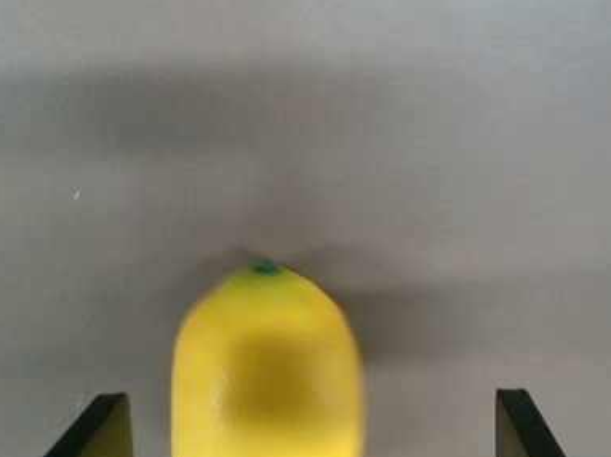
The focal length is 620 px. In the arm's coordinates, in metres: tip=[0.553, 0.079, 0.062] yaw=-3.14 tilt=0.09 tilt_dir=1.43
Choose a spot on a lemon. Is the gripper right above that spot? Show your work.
Lemon: pixel (266, 361)
Where the gripper would land: (319, 355)
Offset right in the image ≈ -0.016 m
Offset up in the image ≈ 0.001 m
Image right, in the arm's axes = (cos(yaw), sin(yaw)) = (cos(-3.14), sin(-3.14)) = (-1.000, -0.002)
Image up, in the arm's axes = (-sin(yaw), cos(yaw)) = (0.002, -1.000)
Move = offset right × image right + offset up × image up = -0.016 × (-1.000, -0.002) + 0.001 × (0.002, -1.000) = (0.016, -0.001) m
Goal = tip + move = (0.553, 0.079) + (0.016, -0.001) = (0.569, 0.078) m
Distance to move = √(0.016² + (-0.001)²) = 0.016 m
Lined up (within 0.02 m)? 0.016 < 0.02, so yes
